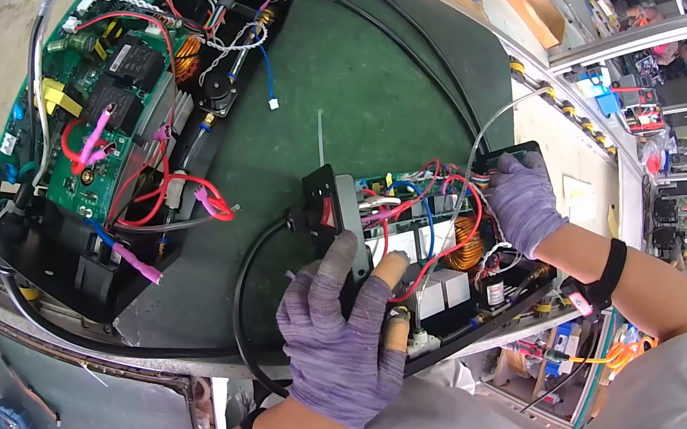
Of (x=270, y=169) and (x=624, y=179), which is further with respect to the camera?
(x=624, y=179)

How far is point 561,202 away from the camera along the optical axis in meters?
0.68

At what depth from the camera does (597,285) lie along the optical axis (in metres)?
0.22

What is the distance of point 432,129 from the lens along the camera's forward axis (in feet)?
1.30

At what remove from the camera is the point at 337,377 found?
194 mm

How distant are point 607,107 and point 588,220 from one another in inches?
18.57

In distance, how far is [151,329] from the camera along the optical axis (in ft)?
0.87

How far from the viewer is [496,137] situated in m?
0.45

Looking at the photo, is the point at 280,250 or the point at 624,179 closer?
the point at 280,250

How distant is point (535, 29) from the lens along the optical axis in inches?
20.67

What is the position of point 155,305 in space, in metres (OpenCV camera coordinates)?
(-0.208, 0.100, 0.267)

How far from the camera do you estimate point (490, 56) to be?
45.9cm

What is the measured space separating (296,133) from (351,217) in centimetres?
15.3

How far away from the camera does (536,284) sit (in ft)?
1.07

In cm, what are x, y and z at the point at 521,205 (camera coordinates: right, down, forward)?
(19.8, -0.9, 28.8)

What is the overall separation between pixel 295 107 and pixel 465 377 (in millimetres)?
510

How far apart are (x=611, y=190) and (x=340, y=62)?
1.40 meters

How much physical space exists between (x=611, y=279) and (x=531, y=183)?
14.7 cm

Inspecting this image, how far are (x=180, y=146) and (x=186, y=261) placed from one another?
0.12 meters

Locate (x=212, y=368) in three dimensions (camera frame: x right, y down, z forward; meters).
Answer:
(-0.159, 0.185, 0.296)
